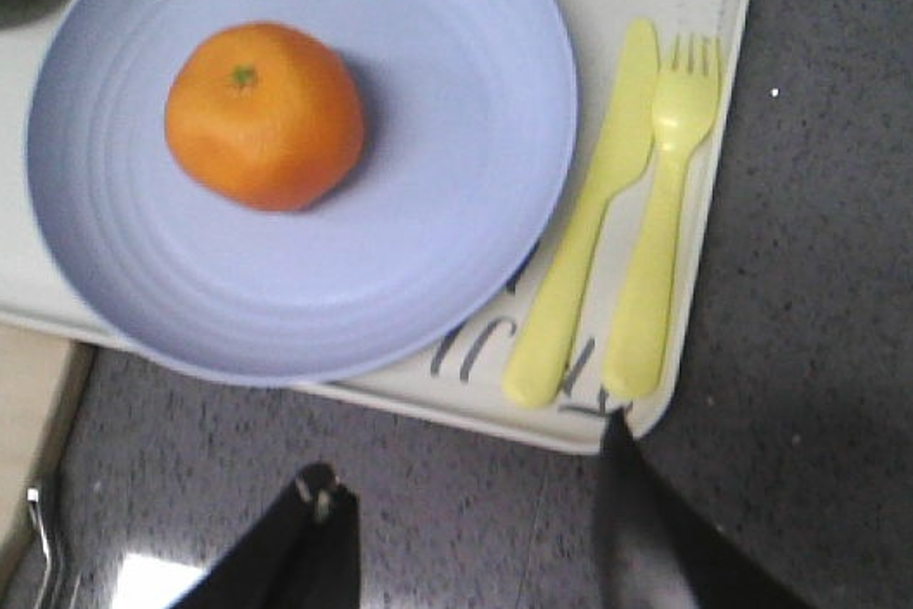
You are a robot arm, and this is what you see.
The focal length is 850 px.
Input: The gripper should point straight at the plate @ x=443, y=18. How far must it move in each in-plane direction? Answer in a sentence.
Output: To point right at the plate, I need to shift 0 in to the left and 2 in up.
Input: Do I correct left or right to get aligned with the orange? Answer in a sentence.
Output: With the gripper as reference, the orange sits to the left.
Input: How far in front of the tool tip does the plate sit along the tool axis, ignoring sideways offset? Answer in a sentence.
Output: Measured along the approach axis, the fingertips are short of the plate by 11 in.
